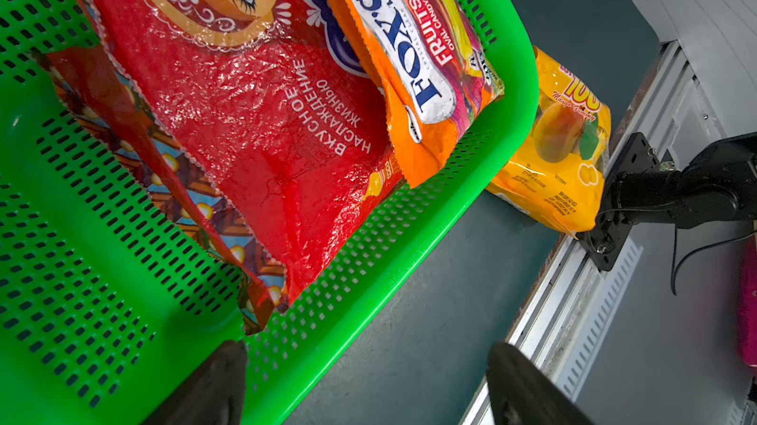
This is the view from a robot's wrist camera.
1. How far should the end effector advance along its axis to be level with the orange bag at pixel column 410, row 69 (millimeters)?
140 millimetres
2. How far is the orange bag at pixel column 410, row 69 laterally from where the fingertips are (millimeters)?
26 millimetres right
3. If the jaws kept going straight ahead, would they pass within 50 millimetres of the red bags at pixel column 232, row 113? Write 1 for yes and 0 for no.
0
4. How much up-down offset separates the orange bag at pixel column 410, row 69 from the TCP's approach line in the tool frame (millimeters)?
58 millimetres up
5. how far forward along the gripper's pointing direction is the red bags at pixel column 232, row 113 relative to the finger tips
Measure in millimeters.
107 millimetres
